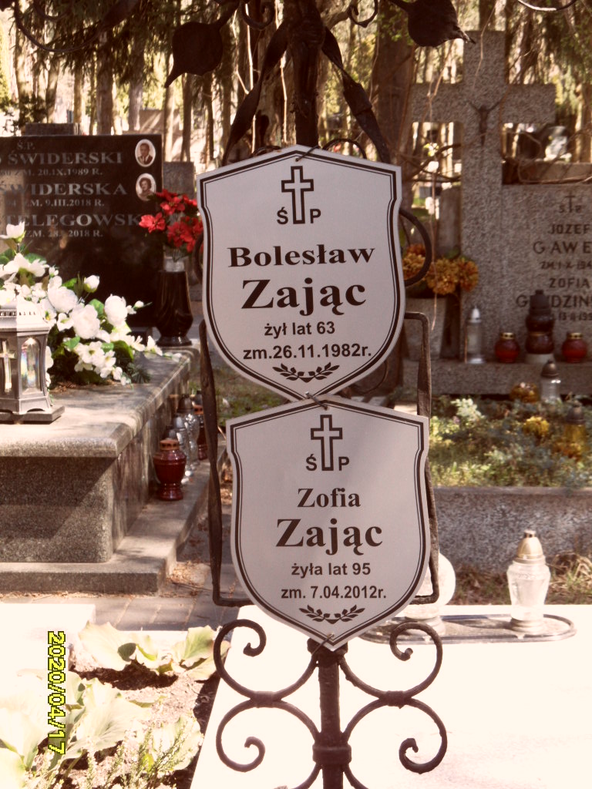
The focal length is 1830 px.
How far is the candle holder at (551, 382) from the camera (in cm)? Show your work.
Edge pixels: (550, 359), (550, 405)
Real size ~ 18.8 cm
Size in the image = 405 - 359 = 46 px
Distance from the camera = focal length * real size / size in the image = 1830 * 18.8 / 46 = 747.9 cm
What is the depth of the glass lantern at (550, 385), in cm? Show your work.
Edge pixels: (549, 360), (550, 405)
Real size ~ 18.9 cm
Size in the image = sqrt((550 - 549)**2 + (405 - 360)**2) = 45 px
Distance from the camera = focal length * real size / size in the image = 1830 * 18.9 / 45 = 768.6 cm
